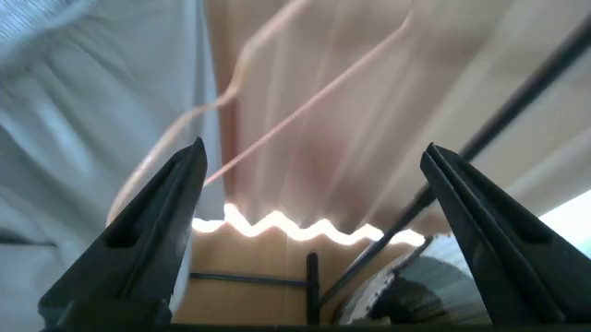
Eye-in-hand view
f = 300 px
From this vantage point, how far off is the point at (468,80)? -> 630mm
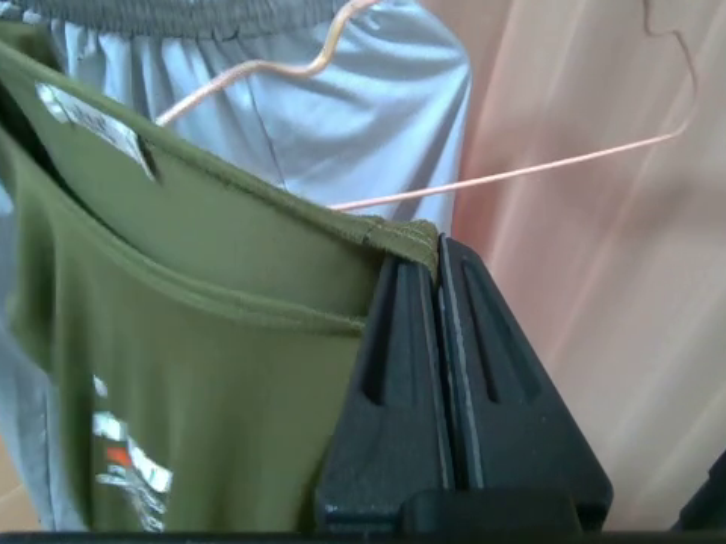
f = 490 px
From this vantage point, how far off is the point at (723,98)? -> 391mm
